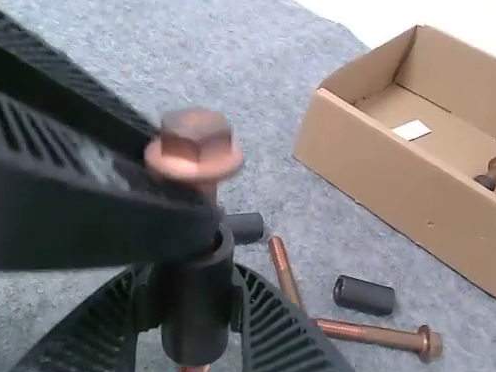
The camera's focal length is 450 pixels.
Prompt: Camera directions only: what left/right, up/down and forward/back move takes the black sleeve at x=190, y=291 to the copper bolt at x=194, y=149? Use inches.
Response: 0.1 inches right, 1.3 inches up, 0.8 inches back.

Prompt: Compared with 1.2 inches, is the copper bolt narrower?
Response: Yes.

